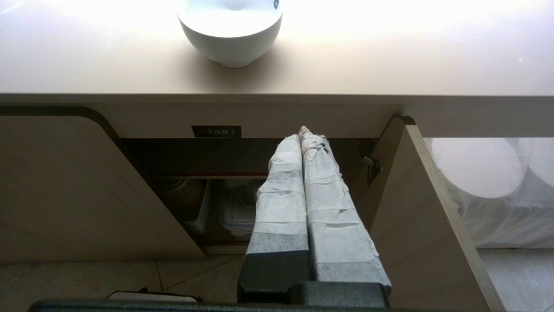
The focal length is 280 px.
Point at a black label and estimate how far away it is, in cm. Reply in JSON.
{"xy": [216, 131], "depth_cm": 40.8}
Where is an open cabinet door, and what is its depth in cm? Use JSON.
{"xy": [429, 216], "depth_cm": 33.4}
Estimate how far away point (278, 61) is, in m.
0.352
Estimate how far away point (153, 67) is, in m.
0.337
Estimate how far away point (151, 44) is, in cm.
35.5
